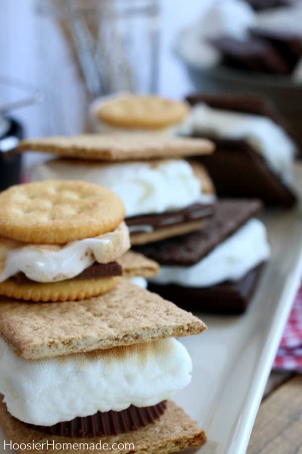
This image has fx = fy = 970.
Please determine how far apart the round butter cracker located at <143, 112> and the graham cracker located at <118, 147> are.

About 0.096 m.

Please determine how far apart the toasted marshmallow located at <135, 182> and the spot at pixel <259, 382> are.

About 0.103 m.

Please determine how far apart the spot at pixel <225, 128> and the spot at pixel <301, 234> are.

About 0.069 m.

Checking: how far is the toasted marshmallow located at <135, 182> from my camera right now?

About 0.398 m.

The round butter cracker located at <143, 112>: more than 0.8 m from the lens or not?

No.

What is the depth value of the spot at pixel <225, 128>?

About 0.499 m.

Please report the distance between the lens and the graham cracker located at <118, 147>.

About 0.391 m.

